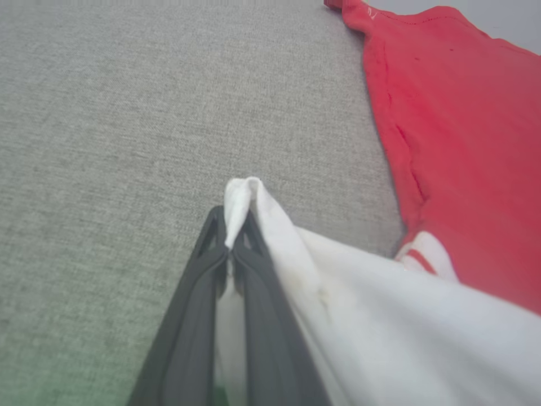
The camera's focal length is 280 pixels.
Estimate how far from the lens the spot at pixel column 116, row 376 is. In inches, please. 2.9 in.
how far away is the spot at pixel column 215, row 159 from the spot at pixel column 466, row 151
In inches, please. 5.1 in.
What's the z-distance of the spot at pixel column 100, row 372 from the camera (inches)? 2.9 in.
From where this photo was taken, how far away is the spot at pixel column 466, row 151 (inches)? 5.9 in.
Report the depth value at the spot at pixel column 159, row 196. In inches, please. 4.0 in.
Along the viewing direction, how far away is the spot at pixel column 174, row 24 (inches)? 7.0 in.
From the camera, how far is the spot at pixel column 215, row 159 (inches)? 4.6 in.
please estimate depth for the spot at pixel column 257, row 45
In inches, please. 7.1 in.
